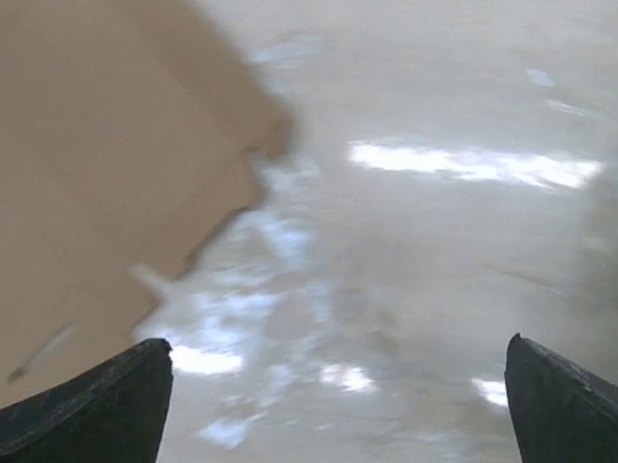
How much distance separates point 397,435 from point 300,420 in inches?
1.90

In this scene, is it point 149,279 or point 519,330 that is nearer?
point 519,330

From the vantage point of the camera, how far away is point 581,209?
0.866ft

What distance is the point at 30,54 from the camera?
295mm

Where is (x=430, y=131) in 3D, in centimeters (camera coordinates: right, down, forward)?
(5.6, -4.6, 27.2)

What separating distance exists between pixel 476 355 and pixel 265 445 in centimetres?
11.4

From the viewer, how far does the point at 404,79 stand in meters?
0.273

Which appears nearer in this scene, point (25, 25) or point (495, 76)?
point (495, 76)

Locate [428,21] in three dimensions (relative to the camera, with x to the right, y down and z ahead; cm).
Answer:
(5.5, -9.5, 27.1)

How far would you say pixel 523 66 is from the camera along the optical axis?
266 mm

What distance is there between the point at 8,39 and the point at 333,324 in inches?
8.23

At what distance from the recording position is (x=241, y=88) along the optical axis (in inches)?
11.13

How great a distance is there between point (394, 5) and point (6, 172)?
0.204 meters

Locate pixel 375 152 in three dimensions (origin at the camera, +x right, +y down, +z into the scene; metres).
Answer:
(0.031, -0.037, 0.276)

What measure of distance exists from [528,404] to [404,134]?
17.1cm

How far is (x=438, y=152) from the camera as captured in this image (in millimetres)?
272

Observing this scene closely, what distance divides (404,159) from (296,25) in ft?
0.260

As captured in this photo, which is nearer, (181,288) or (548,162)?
(548,162)

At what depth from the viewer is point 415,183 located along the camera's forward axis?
27.4 cm

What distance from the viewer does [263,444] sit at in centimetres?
28.7

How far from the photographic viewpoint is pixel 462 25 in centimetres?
26.9
